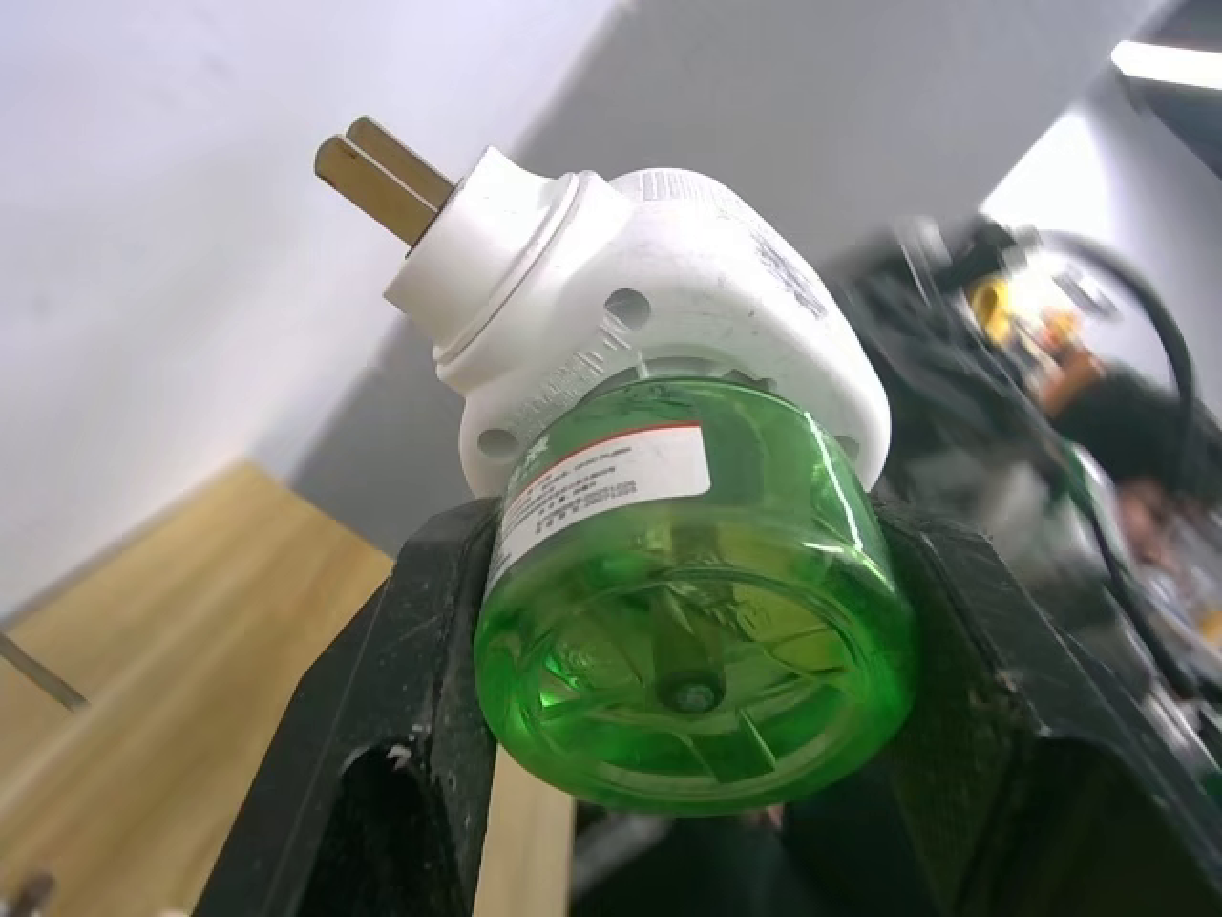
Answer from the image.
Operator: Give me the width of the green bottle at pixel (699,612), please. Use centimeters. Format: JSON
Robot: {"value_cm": 3.8}
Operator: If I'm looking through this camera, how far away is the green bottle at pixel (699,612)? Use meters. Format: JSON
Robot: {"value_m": 0.066}
